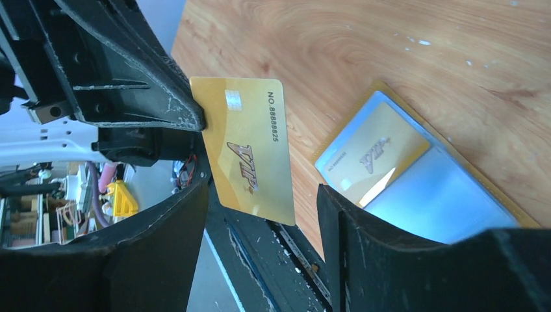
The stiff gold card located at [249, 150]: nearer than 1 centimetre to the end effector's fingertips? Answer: No
